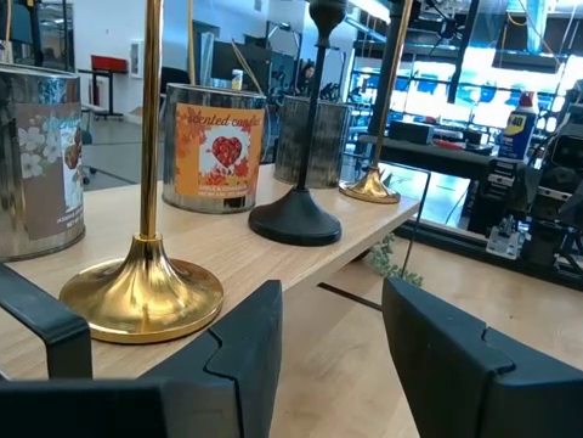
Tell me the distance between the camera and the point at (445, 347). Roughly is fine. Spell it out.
Seven centimetres
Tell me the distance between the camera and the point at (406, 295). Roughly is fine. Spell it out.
Nine centimetres
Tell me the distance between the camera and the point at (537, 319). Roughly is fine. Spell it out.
Fifty-two centimetres
